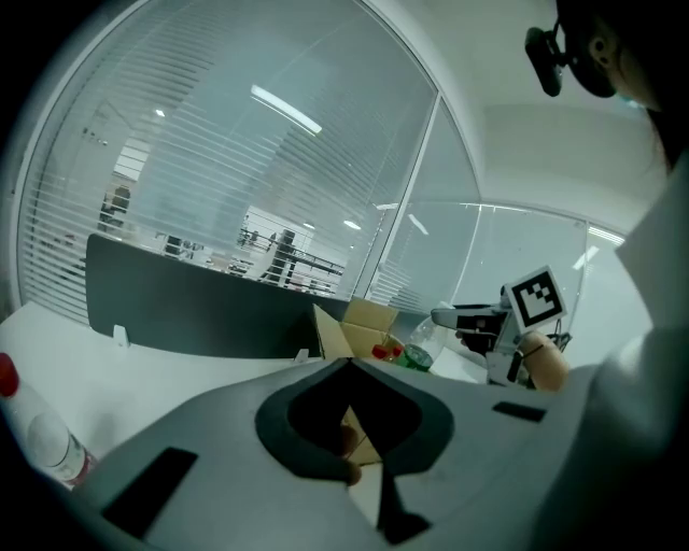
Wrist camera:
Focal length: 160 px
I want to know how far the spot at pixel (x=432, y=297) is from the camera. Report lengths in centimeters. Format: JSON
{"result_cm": 114.9}

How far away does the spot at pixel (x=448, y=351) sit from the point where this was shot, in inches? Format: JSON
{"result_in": 51.0}

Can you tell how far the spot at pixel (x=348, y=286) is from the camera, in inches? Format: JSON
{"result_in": 25.7}

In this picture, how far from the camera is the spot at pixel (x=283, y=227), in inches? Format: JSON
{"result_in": 17.6}

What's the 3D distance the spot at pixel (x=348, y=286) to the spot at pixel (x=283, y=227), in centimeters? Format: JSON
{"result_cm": 33.8}

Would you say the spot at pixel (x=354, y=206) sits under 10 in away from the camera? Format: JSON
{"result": false}

